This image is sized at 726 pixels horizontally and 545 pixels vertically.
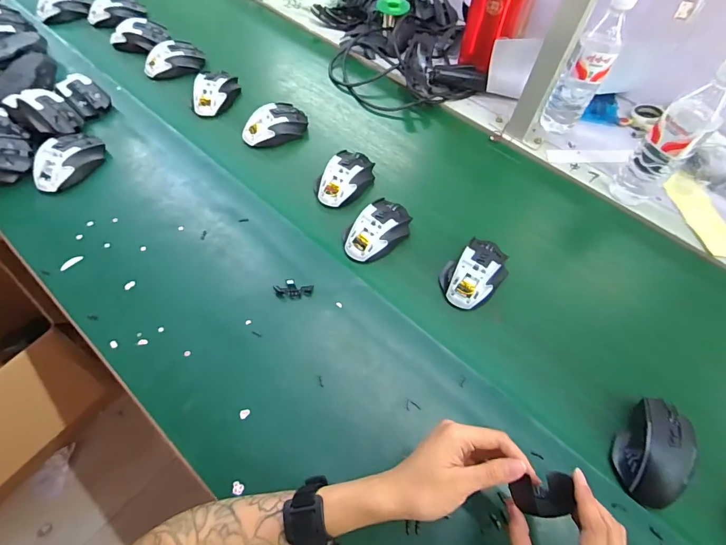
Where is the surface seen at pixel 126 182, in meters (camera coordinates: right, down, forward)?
(-0.375, -0.142, 0.619)

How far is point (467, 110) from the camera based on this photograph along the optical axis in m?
0.761

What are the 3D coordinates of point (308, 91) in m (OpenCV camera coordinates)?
(-0.109, -0.361, 0.778)

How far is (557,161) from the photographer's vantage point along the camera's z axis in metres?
0.718

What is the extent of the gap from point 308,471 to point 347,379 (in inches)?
4.18

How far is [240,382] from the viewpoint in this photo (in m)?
0.464

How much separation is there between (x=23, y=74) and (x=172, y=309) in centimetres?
54.6

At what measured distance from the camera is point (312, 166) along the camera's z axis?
0.679 metres

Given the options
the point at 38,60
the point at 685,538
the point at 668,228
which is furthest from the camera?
the point at 38,60

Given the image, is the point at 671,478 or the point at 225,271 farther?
the point at 225,271

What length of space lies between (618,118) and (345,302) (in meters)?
0.680

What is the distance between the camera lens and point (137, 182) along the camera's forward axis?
0.622 m

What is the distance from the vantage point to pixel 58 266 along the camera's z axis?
537 millimetres

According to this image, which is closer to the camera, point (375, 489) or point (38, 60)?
point (375, 489)

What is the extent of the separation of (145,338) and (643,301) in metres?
0.770

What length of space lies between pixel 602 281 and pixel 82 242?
31.90 inches

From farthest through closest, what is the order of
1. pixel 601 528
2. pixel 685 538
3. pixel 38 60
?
pixel 38 60, pixel 685 538, pixel 601 528

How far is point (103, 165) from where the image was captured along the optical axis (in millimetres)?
633

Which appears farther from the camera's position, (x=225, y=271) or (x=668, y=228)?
(x=668, y=228)

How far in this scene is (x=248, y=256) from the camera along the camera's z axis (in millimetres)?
560

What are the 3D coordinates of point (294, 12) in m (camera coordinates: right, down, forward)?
(-0.158, -0.601, 0.902)

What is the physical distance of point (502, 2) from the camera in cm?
68.6

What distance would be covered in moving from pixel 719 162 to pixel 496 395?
561 millimetres
